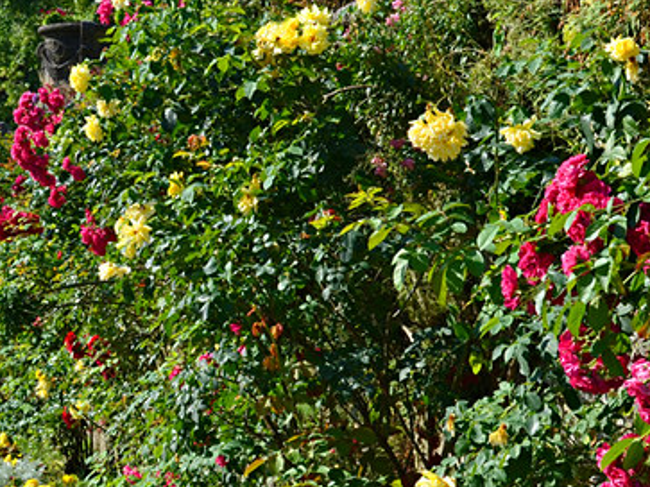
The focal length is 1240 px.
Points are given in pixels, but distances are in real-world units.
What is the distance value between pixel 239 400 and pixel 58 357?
243 cm

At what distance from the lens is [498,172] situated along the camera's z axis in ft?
10.9

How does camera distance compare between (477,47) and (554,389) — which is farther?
(477,47)

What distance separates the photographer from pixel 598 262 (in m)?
2.18

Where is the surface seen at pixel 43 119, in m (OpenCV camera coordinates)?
(-1.45, -0.64, 6.31)

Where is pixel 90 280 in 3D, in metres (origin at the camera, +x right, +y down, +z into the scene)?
(-1.11, 0.18, 5.85)

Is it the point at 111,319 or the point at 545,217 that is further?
the point at 111,319

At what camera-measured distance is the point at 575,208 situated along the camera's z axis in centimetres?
240

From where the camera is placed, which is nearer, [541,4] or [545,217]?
[545,217]

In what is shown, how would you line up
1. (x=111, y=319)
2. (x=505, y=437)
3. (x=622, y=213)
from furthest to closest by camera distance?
1. (x=111, y=319)
2. (x=505, y=437)
3. (x=622, y=213)

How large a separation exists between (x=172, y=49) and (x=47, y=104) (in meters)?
1.98

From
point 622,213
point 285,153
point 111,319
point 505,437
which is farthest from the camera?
point 111,319

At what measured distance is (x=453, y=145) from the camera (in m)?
3.27

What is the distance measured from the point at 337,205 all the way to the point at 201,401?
31.2 inches

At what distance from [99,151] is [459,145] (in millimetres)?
2075

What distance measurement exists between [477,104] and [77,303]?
3.11 m

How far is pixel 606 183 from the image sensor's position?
270 cm

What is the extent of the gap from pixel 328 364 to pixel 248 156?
74cm

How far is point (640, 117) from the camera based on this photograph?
2982mm

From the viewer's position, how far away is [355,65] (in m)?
3.90

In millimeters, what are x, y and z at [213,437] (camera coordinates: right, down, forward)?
(-383, 669, 4281)

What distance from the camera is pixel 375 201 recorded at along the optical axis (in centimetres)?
330

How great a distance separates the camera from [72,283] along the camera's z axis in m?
5.82
